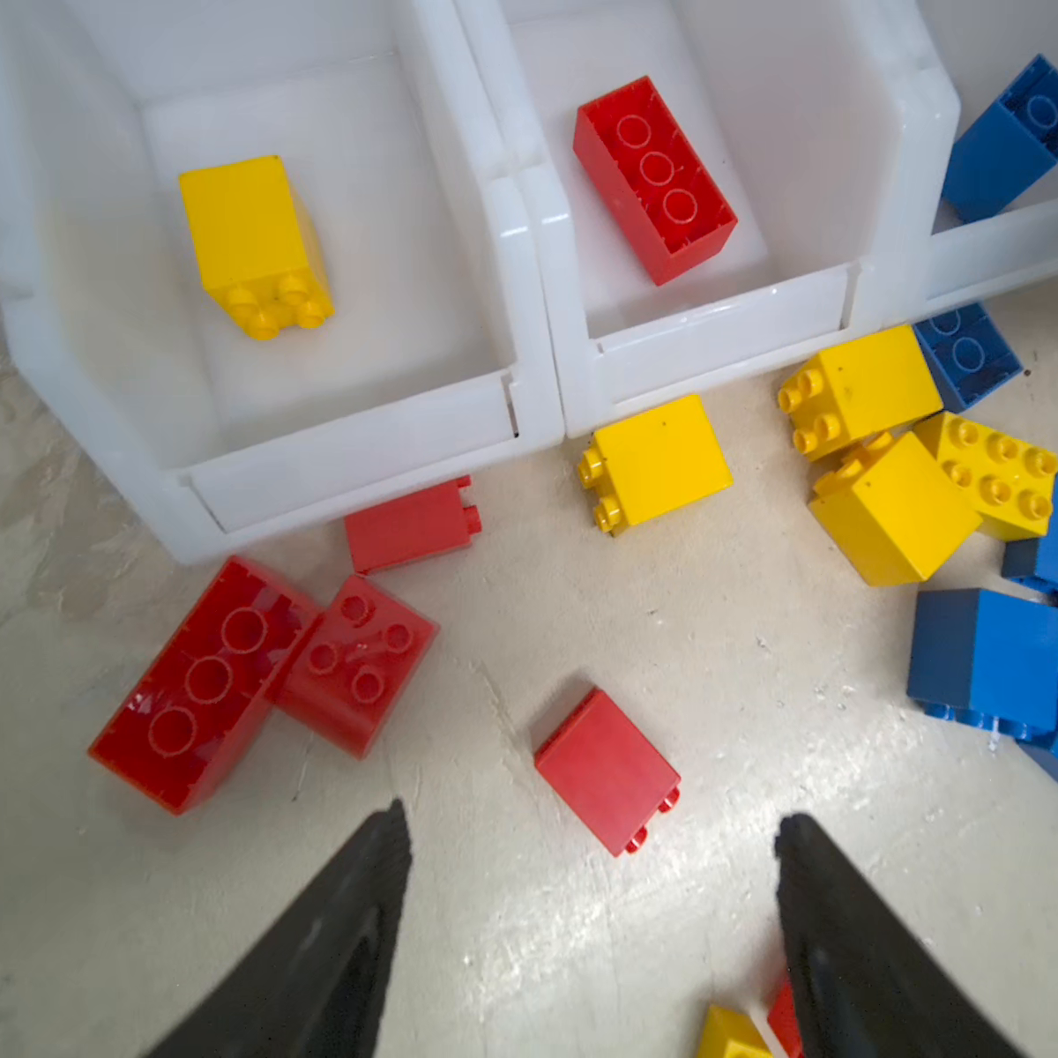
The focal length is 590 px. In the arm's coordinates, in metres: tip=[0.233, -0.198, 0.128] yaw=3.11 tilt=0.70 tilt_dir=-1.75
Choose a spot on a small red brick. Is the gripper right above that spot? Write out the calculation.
Small red brick: at (600, 763)
Going straight down, the gripper lands at: (563, 756)
Offset right in the picture ≈ 0.012 m
Offset up in the picture ≈ -0.003 m
Picture right, in the arm's axes = (cos(yaw), sin(yaw)) = (cos(3.11), sin(3.11)) = (-1.000, 0.032)
Picture up, in the arm's axes = (-sin(yaw), cos(yaw)) = (-0.032, -1.000)
Move = offset right * picture right + offset up * picture up = 0.012 * (-1.000, 0.032) + (-0.003) * (-0.032, -1.000) = (-0.012, 0.003) m
Target = tip + move = (0.233, -0.198) + (-0.012, 0.003) = (0.221, -0.195) m
Length of the move = sqrt((-0.012)^2 + 0.003^2) = 0.012 m
Lined up (within 0.02 m)? 0.012 < 0.02, so yes
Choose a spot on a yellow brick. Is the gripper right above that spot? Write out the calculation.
Yellow brick: at (254, 243)
Going straight down, the gripper lands at: (563, 756)
Offset right in the picture ≈ -0.100 m
Offset up in the picture ≈ 0.145 m
Picture right, in the arm's axes = (cos(yaw), sin(yaw)) = (cos(3.11), sin(3.11)) = (-1.000, 0.032)
Picture up, in the arm's axes = (-sin(yaw), cos(yaw)) = (-0.032, -1.000)
Move = offset right * picture right + offset up * picture up = -0.100 * (-1.000, 0.032) + 0.145 * (-0.032, -1.000) = (0.095, -0.148) m
Target = tip + move = (0.233, -0.198) + (0.095, -0.148) = (0.328, -0.346) m
Length of the move = sqrt(0.095^2 + (-0.148)^2) = 0.176 m
Lined up (within 0.02 m)? 0.176 >= 0.02, so no
